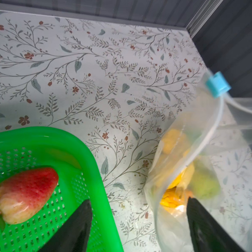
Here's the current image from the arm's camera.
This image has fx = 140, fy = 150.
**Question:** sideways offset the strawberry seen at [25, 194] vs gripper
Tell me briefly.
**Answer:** That's 14.1 cm to the left.

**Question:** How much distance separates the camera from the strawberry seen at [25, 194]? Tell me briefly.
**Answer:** 17.7 cm or so.

